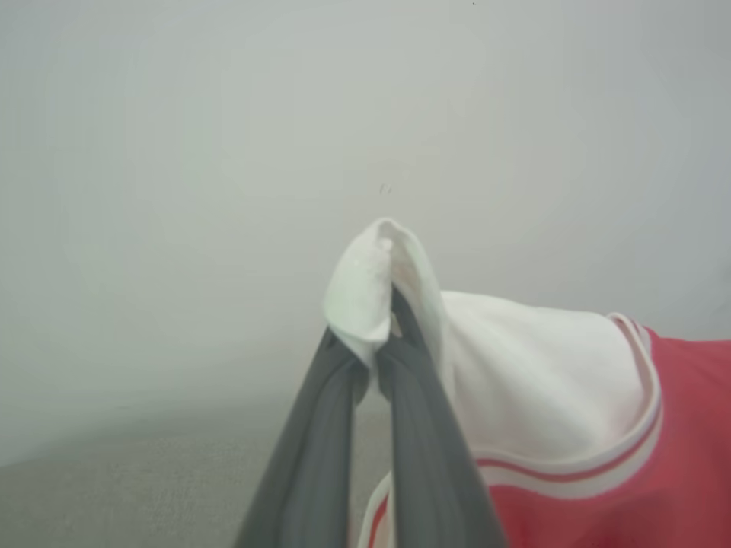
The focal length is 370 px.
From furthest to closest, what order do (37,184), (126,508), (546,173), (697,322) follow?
(697,322), (546,173), (37,184), (126,508)

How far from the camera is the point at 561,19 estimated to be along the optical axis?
0.448m

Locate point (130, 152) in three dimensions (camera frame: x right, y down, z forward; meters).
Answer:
(-0.275, -0.143, 0.447)

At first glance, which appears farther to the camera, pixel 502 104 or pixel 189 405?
pixel 189 405

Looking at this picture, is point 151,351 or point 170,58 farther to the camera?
point 151,351

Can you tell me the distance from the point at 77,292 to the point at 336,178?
1.199 feet

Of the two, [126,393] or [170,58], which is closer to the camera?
[170,58]

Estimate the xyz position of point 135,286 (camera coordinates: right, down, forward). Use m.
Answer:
(-0.300, 0.016, 0.506)

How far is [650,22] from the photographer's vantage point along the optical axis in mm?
461

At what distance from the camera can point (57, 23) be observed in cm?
39.1

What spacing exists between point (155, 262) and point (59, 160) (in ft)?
0.504

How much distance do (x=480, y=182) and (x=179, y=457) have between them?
1.650ft

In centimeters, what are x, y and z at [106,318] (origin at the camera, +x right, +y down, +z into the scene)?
(-34.5, 5.9, 51.7)

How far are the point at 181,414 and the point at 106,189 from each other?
1.113 feet

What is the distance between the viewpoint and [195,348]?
21.64 inches

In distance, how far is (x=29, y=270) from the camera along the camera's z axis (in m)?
0.482

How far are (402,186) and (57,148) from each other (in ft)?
1.343

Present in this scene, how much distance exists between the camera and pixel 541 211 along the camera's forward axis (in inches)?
21.25

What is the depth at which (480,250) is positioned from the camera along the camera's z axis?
1.802 feet

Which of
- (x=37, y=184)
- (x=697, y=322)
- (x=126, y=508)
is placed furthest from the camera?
(x=697, y=322)

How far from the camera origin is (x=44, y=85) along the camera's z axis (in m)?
0.412

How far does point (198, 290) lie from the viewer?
518mm

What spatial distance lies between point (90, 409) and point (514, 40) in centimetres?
77.9
